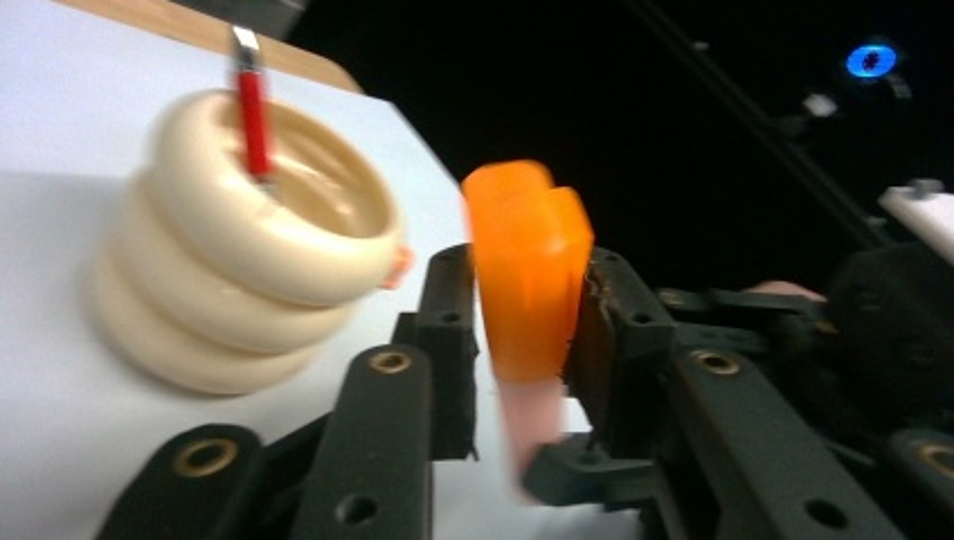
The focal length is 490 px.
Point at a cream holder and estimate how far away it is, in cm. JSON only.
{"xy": [237, 271], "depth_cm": 16.7}
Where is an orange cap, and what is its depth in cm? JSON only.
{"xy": [532, 230], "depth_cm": 8.8}
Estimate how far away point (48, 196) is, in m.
0.22
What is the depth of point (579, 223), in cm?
9.3
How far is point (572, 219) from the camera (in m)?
0.09
